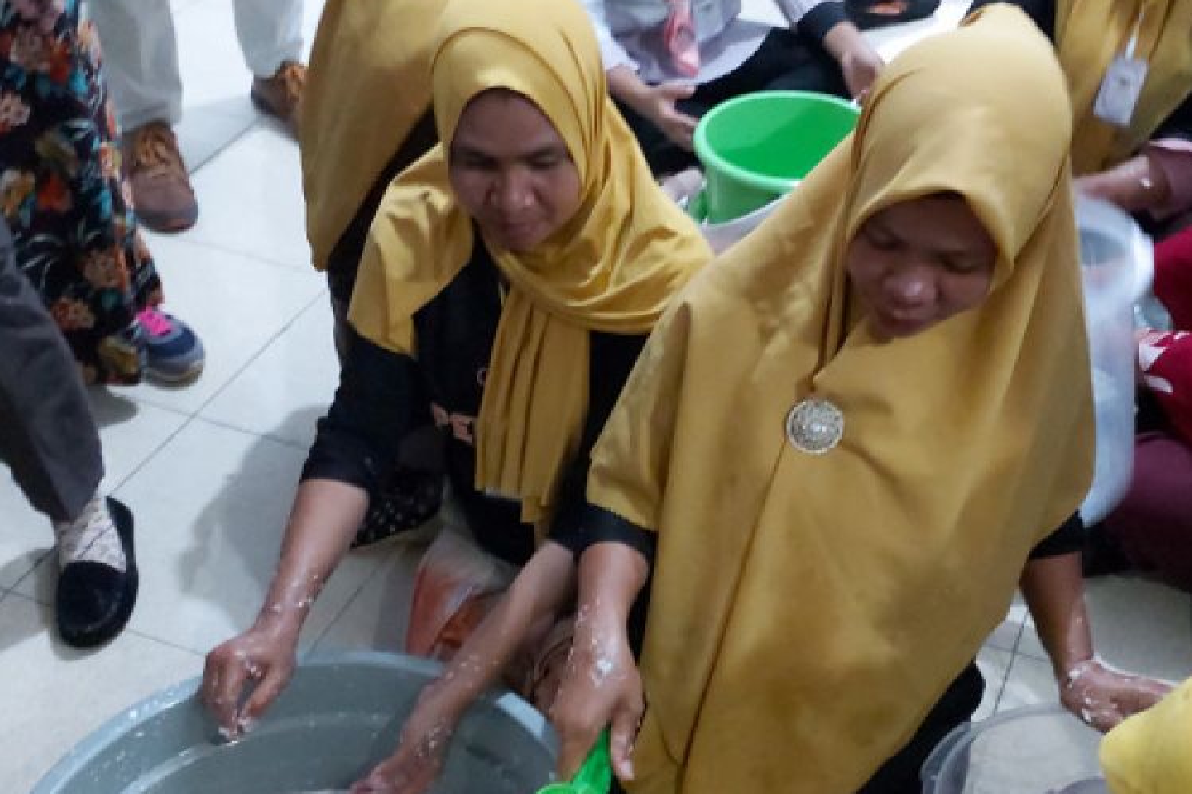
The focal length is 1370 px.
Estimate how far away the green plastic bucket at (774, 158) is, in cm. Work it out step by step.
Edges: (689, 206), (857, 116)
True size ≈ 25.6 cm
Apparent size = sqrt((857 - 689)^2 + (206 - 116)^2) = 191 px
Depth = focal length * true size / apparent size = 1370 * 25.6 / 191 = 183.6 cm
